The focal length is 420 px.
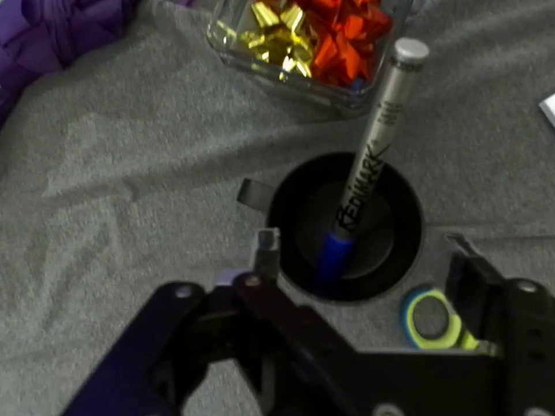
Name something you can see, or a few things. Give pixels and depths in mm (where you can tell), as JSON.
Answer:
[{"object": "sharpie", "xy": [372, 145]}, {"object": "cup", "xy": [408, 226], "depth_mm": 259}]

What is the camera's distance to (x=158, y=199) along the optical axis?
1.175ft

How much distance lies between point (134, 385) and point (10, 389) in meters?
0.379

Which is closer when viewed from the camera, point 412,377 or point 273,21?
point 412,377

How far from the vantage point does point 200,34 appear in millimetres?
355

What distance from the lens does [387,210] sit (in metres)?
0.296

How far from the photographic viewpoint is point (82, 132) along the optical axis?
1.218 feet

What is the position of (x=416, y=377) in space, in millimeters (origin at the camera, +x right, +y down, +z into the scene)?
(29, 35, 87)

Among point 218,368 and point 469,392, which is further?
point 218,368

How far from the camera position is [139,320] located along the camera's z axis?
4.02 inches

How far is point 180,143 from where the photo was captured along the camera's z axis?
0.356m

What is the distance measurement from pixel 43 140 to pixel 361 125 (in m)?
0.274

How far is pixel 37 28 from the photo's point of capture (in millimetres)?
318

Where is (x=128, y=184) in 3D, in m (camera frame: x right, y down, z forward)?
(-0.126, -0.020, 0.363)

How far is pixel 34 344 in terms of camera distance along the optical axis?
37.3 centimetres

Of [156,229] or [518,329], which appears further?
[156,229]

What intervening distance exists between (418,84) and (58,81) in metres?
0.305

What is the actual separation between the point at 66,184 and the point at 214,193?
13.3 cm
